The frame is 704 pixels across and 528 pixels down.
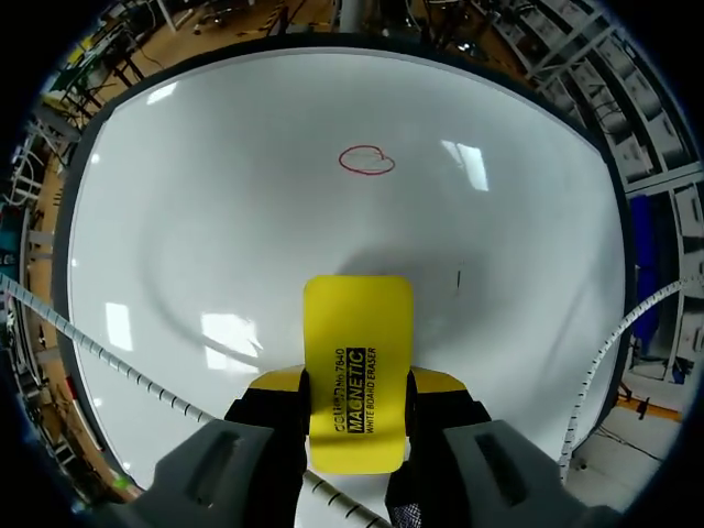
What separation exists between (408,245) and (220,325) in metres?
0.144

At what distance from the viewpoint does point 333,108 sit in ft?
0.512

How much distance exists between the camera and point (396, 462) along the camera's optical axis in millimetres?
81

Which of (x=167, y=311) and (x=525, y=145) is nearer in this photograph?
(x=167, y=311)

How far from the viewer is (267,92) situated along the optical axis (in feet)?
0.494

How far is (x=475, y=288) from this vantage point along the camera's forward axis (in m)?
0.161

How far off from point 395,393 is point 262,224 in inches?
5.10

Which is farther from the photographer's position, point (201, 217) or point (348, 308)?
point (201, 217)

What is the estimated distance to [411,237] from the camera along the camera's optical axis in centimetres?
15.7

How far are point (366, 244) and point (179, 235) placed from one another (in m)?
0.143

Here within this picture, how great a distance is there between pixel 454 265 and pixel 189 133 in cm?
25.3

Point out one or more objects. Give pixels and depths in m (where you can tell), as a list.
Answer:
- eraser (359, 330): 0.091 m
- ring (367, 160)

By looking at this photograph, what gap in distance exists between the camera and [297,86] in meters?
0.154

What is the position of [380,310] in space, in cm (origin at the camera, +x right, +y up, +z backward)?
(0.9, -1.7, -9.3)

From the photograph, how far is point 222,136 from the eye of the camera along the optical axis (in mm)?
145

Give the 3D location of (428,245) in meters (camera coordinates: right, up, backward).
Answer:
(0.050, 0.016, -0.158)

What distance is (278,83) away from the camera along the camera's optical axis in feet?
0.499

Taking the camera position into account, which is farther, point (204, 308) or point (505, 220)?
point (505, 220)
